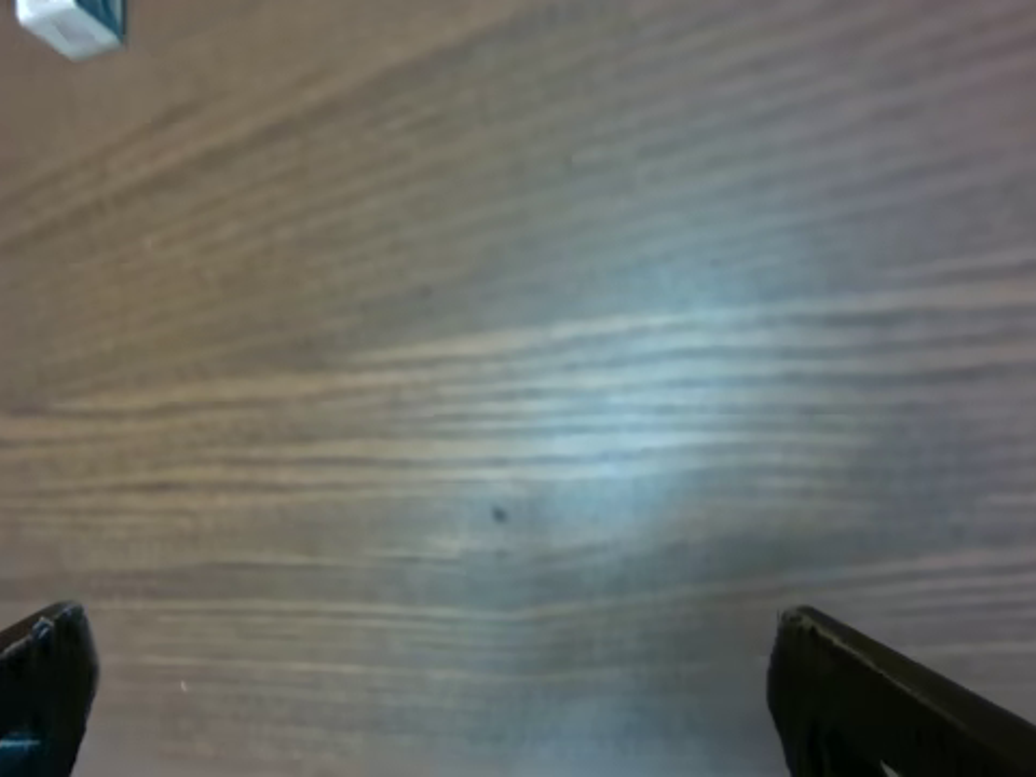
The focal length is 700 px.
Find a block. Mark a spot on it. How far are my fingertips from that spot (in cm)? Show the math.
Where the fingertips would meet: at (426, 642), depth: about 9.5 cm
Block: at (85, 31), depth: about 30.2 cm
Forward = object depth - fingertip depth = 30.2 - 9.5 = 20.7 cm
Right of the fingertips: about -14.9 cm
Down from the fingertips: about -18.9 cm
Distance = sqrt(forward^2 + right^2 + down^2) = sqrt(20.7^2 + (-14.9)^2 + (-18.9)^2) = 31.7 cm
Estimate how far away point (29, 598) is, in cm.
29.3
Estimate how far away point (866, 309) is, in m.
0.20
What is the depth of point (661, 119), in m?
0.23
